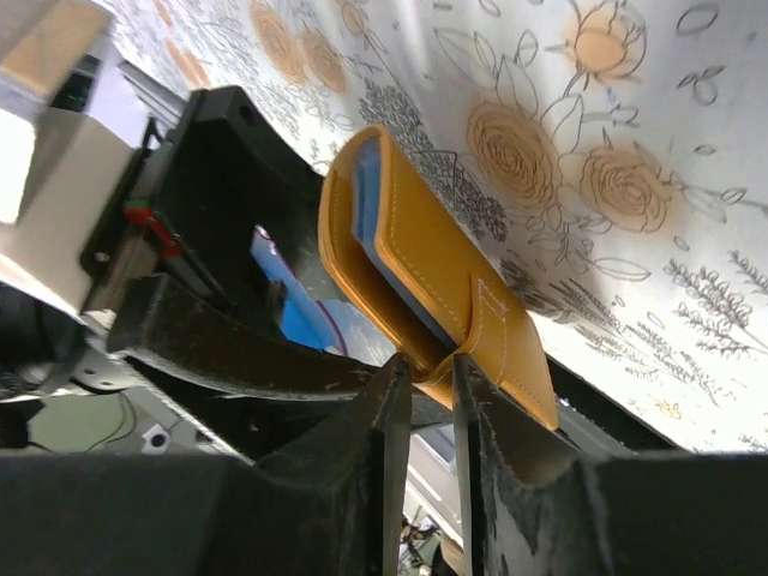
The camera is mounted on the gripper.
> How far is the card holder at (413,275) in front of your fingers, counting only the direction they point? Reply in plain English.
In the pointing direction, the distance still to close between the jaws and the card holder at (413,275) is 0.9 cm.
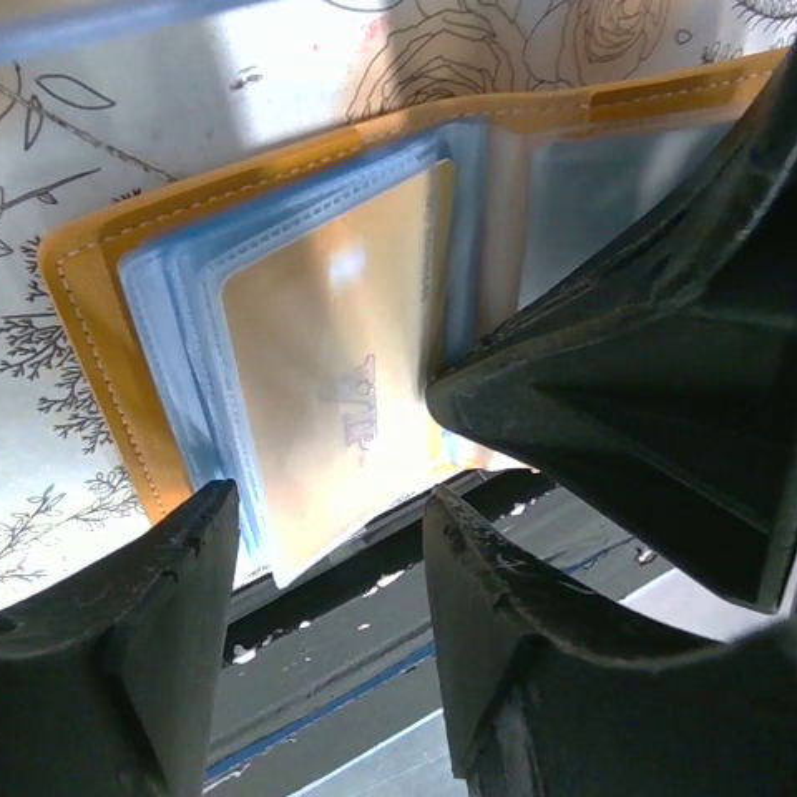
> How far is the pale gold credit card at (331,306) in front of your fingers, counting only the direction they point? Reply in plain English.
In the pointing direction, the distance still to close between the jaws and the pale gold credit card at (331,306) is 1.9 cm.
